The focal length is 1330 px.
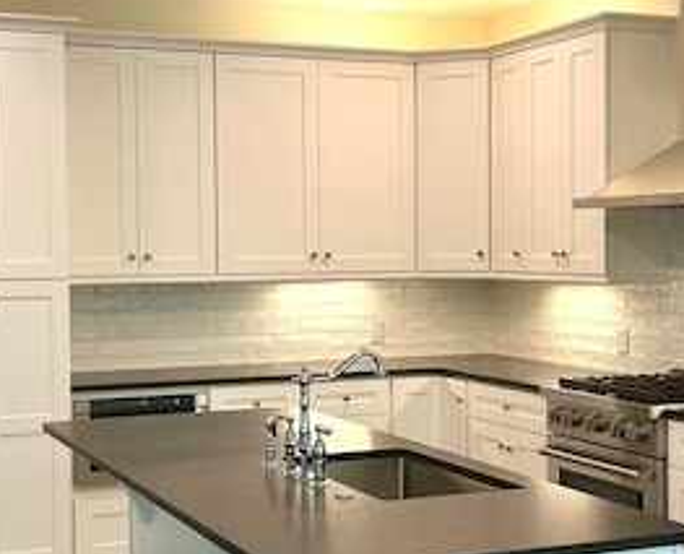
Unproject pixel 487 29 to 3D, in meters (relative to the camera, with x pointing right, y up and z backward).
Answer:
(0.81, 1.38, -7.41)

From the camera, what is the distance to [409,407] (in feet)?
21.6

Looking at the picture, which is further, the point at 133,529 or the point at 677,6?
the point at 677,6

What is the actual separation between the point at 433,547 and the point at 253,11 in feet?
15.6

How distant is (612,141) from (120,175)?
2307 millimetres

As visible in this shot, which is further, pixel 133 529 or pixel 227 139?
pixel 227 139

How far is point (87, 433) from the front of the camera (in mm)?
4274

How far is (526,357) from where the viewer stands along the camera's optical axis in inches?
277

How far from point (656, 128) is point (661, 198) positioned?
72 centimetres

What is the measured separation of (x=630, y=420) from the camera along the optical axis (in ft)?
16.0

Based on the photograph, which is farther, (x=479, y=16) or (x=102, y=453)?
(x=479, y=16)

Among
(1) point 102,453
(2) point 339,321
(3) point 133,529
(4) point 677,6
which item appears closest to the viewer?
(1) point 102,453

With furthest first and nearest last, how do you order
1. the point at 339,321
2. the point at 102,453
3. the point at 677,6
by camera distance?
the point at 339,321, the point at 677,6, the point at 102,453

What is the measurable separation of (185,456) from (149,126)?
287 centimetres

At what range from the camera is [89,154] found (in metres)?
6.30

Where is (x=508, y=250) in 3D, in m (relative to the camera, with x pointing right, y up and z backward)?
(0.82, 0.13, -6.52)

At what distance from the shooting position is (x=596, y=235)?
228 inches

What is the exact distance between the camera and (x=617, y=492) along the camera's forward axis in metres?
5.02

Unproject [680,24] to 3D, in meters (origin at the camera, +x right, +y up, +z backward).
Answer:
(1.41, 1.05, -5.48)

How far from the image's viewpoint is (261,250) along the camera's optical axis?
21.7 ft

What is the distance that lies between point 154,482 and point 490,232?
3.56 meters

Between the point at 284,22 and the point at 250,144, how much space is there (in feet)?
2.70

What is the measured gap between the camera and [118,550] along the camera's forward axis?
240 inches
